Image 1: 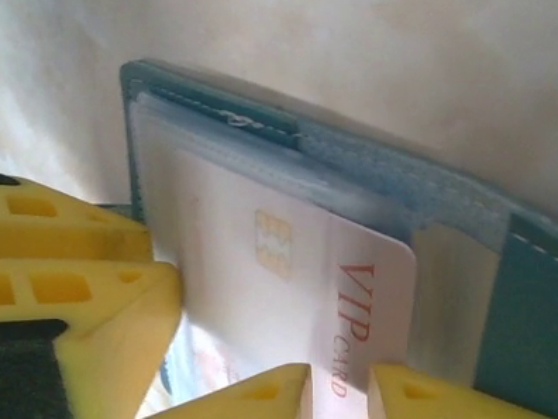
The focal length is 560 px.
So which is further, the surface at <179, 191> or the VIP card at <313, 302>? The surface at <179, 191>.
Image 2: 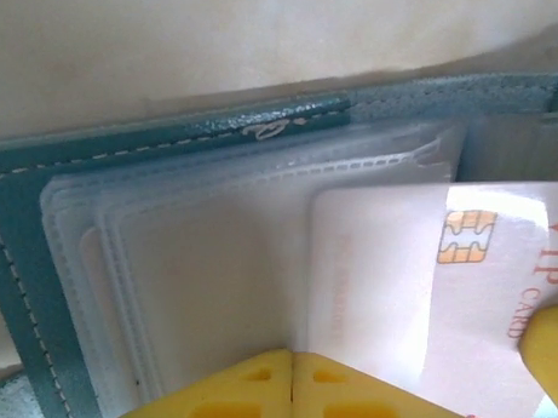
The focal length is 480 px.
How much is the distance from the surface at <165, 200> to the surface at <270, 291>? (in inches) Roughly 1.0 in.
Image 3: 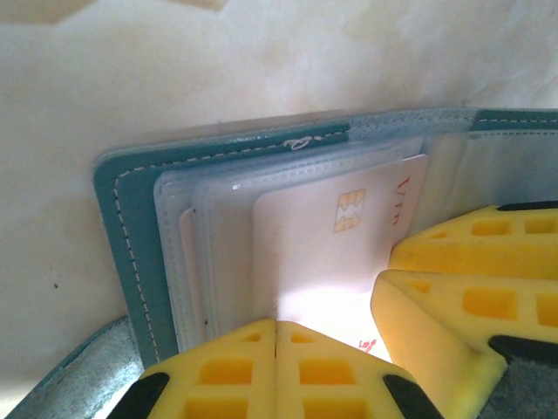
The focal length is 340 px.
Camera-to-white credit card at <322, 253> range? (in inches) Roughly 3.4 in.
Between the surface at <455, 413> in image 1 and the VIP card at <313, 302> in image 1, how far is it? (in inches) Roughly 1.4 in.
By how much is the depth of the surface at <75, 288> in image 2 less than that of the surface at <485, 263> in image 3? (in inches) 0.8 in.
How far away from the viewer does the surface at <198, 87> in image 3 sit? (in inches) Roughly 2.6 in.
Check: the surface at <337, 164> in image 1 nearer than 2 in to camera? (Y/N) N.
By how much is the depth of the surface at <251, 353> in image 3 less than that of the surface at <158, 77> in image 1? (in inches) 2.0 in.
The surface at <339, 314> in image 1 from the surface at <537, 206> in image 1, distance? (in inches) Roughly 1.6 in.
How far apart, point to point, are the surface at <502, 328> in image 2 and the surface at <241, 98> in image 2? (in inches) Roughly 2.9 in.
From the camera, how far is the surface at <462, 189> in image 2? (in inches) Roughly 3.2 in.
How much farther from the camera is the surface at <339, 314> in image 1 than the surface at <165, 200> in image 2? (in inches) 1.1 in.
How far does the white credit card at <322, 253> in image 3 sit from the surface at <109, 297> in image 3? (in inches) Roughly 2.0 in.
